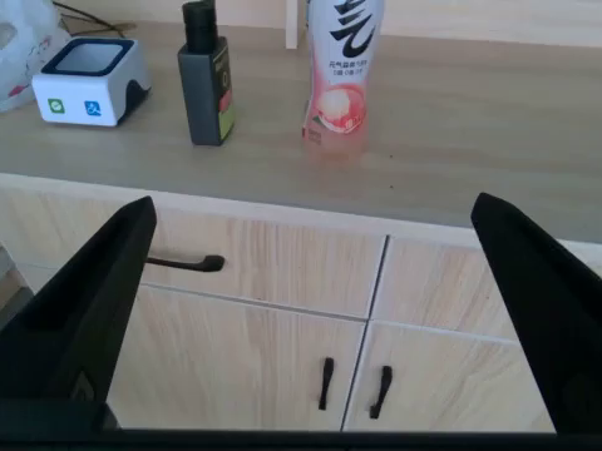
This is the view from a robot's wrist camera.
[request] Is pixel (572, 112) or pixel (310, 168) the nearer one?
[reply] Pixel (310, 168)
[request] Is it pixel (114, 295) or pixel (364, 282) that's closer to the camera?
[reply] Pixel (114, 295)
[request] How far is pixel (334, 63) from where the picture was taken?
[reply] 35.6cm
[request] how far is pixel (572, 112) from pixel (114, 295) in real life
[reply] 60.6cm
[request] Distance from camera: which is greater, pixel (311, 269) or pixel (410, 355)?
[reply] Pixel (410, 355)
